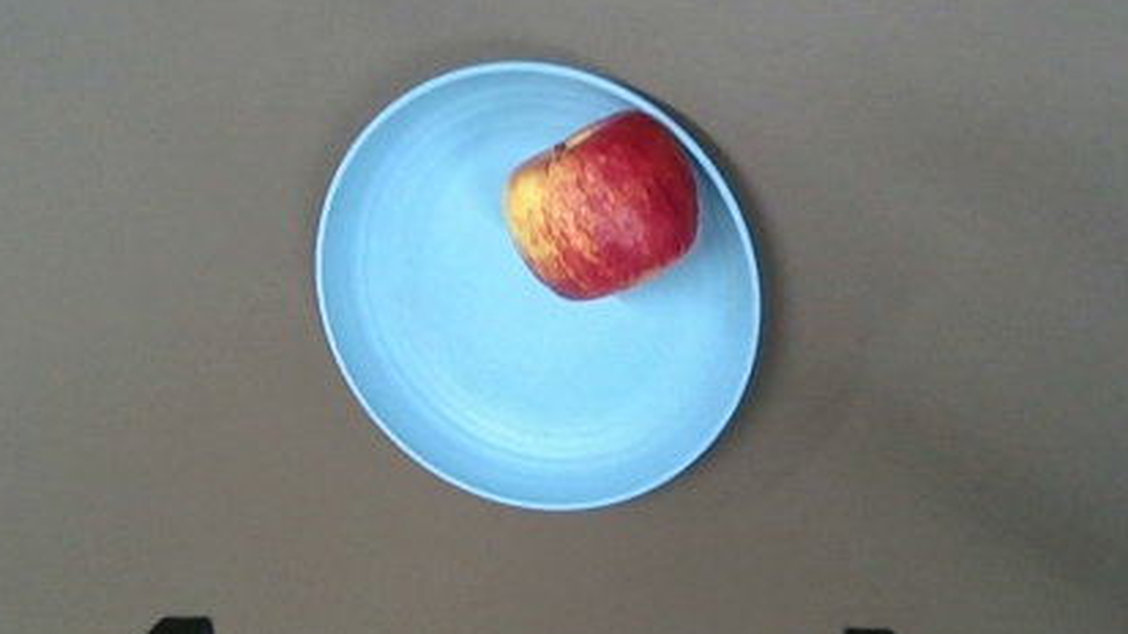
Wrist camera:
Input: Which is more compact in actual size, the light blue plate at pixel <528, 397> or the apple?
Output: apple
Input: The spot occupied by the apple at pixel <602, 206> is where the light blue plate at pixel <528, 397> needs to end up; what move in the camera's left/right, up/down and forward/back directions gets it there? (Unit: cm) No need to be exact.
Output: right by 3 / up by 8 / back by 11
